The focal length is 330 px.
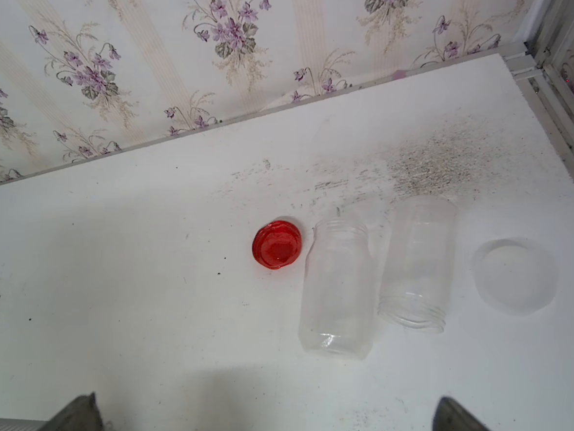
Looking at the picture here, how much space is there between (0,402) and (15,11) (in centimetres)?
49.2

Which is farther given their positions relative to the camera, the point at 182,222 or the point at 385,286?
the point at 182,222

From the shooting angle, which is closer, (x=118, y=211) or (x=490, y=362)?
(x=490, y=362)

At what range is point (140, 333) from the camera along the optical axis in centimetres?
41.5

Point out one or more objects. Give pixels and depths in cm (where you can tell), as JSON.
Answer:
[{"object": "clear lid", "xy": [516, 275]}, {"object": "red lid", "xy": [277, 243], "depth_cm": 43.0}]

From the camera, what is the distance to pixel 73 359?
0.42 m

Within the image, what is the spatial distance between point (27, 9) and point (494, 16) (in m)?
0.65

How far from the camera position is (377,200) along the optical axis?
0.43 m

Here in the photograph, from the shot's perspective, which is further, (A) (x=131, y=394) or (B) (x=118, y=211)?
(B) (x=118, y=211)

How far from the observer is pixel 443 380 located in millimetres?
330

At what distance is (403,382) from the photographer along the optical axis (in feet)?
1.10

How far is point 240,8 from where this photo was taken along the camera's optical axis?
453 millimetres

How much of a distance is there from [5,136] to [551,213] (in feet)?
2.76

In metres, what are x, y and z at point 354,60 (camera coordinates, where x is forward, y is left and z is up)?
(0.535, -0.104, 0.226)

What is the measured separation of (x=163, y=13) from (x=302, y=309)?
0.41 metres

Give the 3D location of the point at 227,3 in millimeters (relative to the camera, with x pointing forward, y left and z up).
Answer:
(446, 81, 265)

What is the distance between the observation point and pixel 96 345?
419mm

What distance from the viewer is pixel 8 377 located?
16.73 inches
